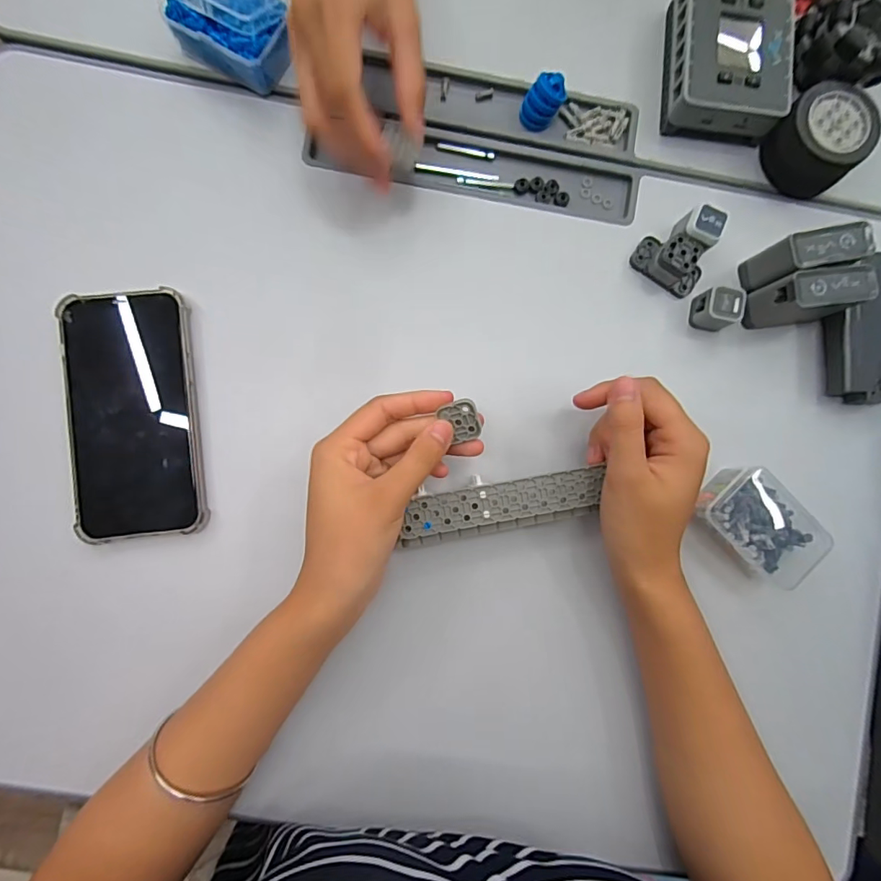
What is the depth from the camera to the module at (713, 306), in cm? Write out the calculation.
Opposite edges: (689, 309), (744, 309)
Real size across the line of sight ≈ 3.9 cm
Apparent size = 744 - 689 = 55 px
Focal length ≈ 480 px
Distance = focal length · real size / apparent size = 480 · 3.9 / 55 = 34.0 cm
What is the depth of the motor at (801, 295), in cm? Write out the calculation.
Opposite edges: (744, 309), (878, 285)
Real size across the line of sight ≈ 9.3 cm
Apparent size = √((878 - 744)² + (309 - 285)²) = 136 px
Distance = focal length · real size / apparent size = 480 · 9.3 / 136 = 32.8 cm
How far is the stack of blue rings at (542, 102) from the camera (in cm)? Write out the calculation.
Opposite edges: (561, 73), (525, 129)
Real size across the line of sight ≈ 4.7 cm
Apparent size = √((561 - 525)² + (129 - 73)²) = 67 px
Distance = focal length · real size / apparent size = 480 · 4.7 / 67 = 33.7 cm
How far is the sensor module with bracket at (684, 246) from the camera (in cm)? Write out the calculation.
Opposite edges: (708, 204), (657, 285)
Real size across the line of sight ≈ 6.7 cm
Apparent size = √((708 - 657)² + (285 - 204)²) = 96 px
Distance = focal length · real size / apparent size = 480 · 6.7 / 96 = 33.5 cm
